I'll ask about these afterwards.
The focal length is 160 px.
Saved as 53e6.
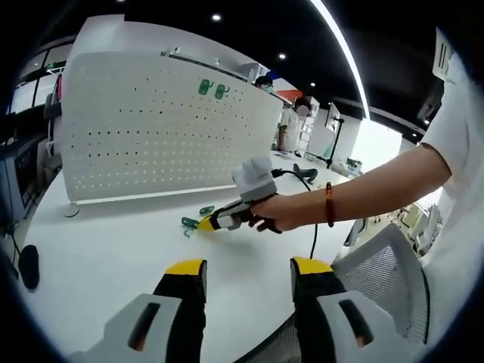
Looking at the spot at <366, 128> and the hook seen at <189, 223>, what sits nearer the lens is the hook seen at <189, 223>.
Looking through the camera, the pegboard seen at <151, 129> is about 32 cm away.
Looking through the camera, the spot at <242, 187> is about 27 cm away.
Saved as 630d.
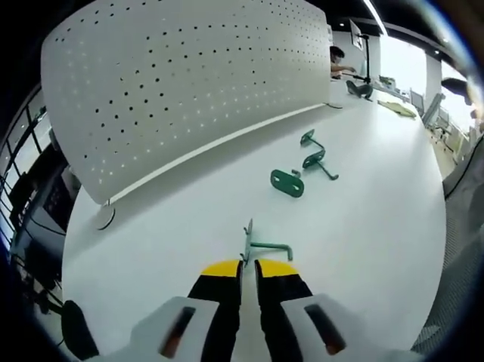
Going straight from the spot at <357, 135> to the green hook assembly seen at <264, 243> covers 31 cm.
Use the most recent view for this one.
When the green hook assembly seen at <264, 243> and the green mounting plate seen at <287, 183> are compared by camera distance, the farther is the green mounting plate.
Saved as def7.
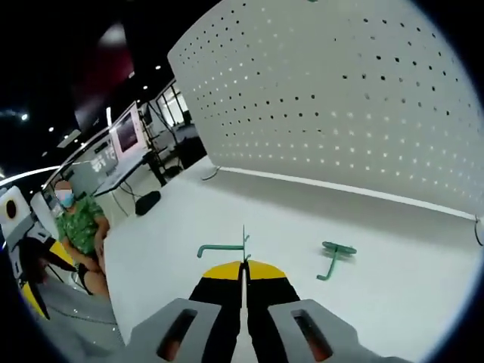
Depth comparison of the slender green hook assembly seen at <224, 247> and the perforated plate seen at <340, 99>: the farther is the slender green hook assembly.
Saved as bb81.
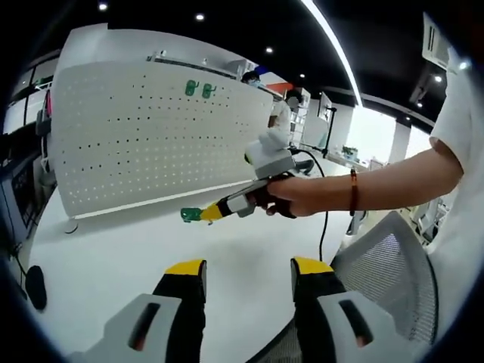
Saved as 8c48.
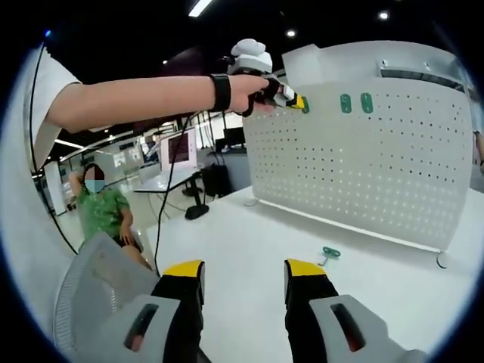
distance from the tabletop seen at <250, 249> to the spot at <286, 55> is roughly 324 cm
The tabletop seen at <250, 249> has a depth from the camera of 37 cm.
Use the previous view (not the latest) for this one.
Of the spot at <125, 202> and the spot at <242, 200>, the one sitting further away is the spot at <125, 202>.
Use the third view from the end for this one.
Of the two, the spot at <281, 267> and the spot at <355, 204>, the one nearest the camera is the spot at <281, 267>.
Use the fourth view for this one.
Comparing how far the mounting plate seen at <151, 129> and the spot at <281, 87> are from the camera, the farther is the spot at <281, 87>.
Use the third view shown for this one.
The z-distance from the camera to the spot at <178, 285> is 18 cm.
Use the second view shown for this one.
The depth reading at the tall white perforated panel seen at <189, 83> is 21 cm.
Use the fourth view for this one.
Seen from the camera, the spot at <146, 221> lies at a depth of 32 cm.
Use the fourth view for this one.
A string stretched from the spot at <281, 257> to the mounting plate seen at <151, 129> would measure 42 cm.
